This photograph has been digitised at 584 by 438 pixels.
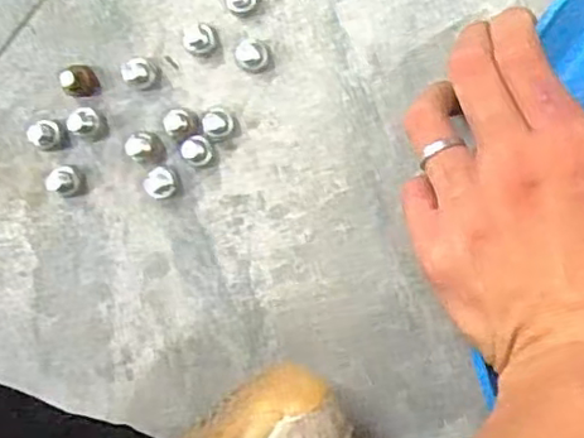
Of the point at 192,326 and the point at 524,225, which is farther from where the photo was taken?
the point at 192,326

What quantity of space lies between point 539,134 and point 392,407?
0.455 ft

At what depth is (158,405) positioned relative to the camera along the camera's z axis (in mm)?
359

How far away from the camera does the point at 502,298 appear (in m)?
0.279

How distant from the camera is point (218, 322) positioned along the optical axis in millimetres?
352

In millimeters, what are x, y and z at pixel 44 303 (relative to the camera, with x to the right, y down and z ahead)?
(-115, 39, 369)

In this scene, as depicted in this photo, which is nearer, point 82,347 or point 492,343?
point 492,343

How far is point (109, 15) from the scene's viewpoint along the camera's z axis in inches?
13.81

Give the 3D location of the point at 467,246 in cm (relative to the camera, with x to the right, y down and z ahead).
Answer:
(6.3, 1.0, 27.8)

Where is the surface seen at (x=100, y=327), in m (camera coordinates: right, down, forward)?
(-0.088, 0.050, 0.363)

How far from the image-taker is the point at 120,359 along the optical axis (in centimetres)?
36.3

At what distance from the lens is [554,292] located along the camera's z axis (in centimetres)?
26.8

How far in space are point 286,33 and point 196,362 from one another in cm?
15.3

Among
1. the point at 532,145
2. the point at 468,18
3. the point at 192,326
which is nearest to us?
the point at 532,145

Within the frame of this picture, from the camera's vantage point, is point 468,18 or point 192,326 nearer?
point 468,18

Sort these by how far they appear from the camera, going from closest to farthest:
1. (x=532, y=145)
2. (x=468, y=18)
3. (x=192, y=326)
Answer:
(x=532, y=145) → (x=468, y=18) → (x=192, y=326)

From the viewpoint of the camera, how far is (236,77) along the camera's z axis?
0.342m

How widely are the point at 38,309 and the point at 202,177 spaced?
10.2 centimetres

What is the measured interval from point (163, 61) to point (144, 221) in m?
0.072

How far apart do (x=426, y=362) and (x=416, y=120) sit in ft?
0.368

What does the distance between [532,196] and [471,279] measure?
0.124 feet

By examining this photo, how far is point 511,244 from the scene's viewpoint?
0.273m

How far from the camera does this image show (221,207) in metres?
0.349
